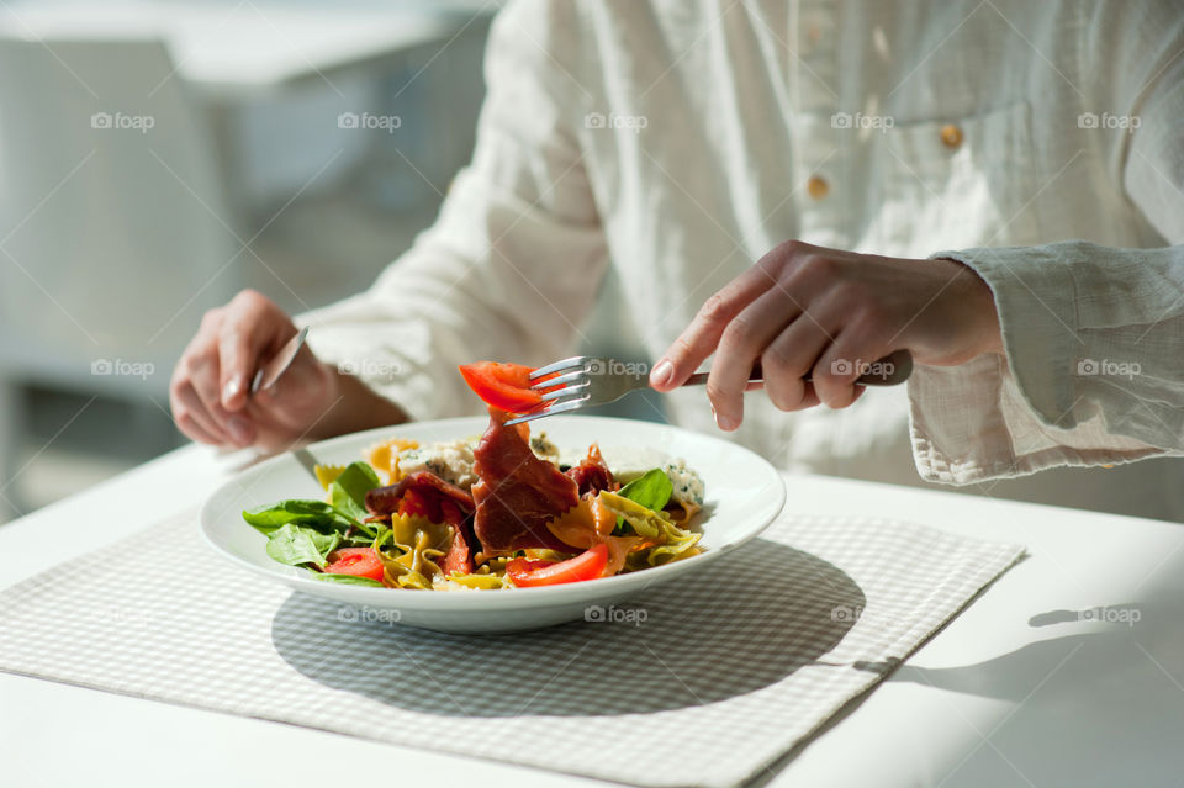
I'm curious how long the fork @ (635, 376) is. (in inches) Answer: 7.1 in
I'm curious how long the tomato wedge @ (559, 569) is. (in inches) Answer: 1.7 in
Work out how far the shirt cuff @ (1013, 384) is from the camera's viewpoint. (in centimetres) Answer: 86.3 cm
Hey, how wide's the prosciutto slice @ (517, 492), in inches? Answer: 1.7 in
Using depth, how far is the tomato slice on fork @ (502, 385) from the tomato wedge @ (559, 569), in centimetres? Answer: 11.4 cm
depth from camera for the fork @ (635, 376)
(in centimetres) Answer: 85.1 cm
